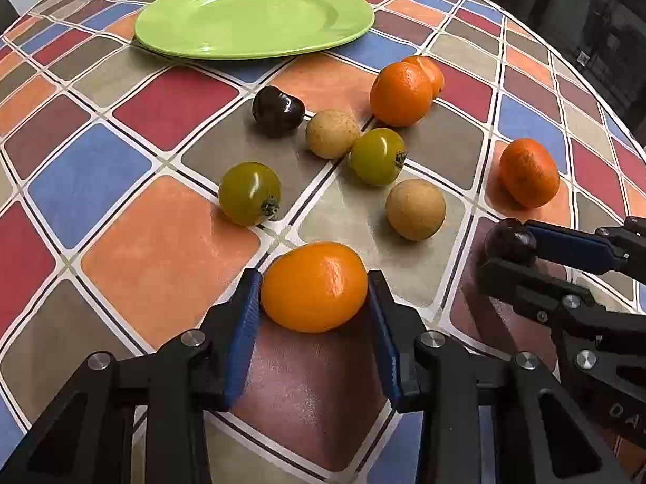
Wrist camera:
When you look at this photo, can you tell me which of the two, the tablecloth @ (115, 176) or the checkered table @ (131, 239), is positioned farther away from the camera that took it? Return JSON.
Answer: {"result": "tablecloth"}
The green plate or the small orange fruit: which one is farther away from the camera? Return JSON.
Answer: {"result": "green plate"}
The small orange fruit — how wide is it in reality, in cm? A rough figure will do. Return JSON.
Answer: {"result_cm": 4}
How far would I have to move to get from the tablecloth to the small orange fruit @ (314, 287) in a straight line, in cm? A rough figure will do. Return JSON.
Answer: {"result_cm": 12}
